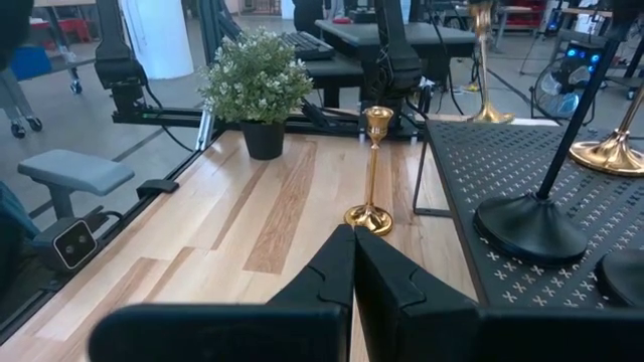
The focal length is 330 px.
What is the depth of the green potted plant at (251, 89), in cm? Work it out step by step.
Physical size ≈ 14.6 cm
Opposite edges: (209, 70), (292, 109)
Apparent size = √((292 − 209)² + (109 − 70)²) = 92 px
Distance = focal length × physical size ÷ apparent size = 330 × 14.6 ÷ 92 = 52.4 cm
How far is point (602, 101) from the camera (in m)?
3.30
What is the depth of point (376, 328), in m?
0.07
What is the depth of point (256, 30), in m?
0.53
